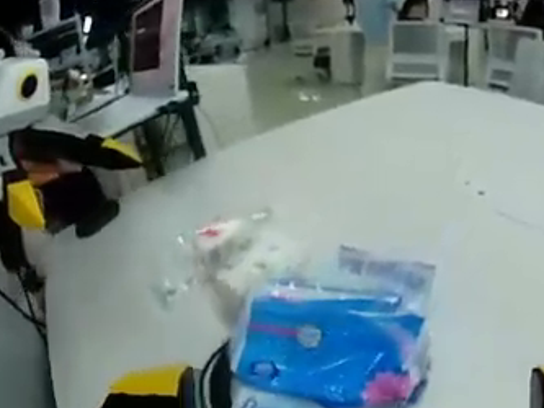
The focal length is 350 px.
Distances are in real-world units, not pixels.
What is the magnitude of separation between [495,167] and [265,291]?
0.437 metres

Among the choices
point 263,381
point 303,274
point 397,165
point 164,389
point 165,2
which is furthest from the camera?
point 165,2

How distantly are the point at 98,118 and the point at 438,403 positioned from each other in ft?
2.786

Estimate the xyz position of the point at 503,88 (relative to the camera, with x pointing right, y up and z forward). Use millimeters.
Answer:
(1671, 899, 2051)

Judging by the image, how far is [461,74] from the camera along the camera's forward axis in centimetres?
307.9

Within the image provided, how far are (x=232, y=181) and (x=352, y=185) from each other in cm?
21.7

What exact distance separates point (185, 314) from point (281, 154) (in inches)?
15.81

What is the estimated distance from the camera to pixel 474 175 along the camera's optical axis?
47.2 centimetres

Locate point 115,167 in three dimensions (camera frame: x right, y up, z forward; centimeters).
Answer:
(-16.0, 3.7, 32.3)

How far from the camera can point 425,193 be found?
0.458m

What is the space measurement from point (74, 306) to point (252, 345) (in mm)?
316

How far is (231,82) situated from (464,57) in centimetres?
250.6

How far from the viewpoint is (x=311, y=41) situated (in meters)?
4.790

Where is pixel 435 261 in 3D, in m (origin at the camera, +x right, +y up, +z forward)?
(0.174, -0.063, 0.339)

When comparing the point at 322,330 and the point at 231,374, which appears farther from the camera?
the point at 231,374

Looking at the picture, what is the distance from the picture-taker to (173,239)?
495 millimetres

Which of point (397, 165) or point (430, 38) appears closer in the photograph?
point (397, 165)

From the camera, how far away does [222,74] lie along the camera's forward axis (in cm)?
213.5

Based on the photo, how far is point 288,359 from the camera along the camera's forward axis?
0.755ft

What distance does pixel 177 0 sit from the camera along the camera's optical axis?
57.8 centimetres

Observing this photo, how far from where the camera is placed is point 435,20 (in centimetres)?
251.6

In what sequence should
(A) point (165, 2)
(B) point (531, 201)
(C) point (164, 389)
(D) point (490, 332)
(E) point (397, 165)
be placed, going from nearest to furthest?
(C) point (164, 389) < (D) point (490, 332) < (B) point (531, 201) < (E) point (397, 165) < (A) point (165, 2)

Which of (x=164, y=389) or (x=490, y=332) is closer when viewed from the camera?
(x=164, y=389)
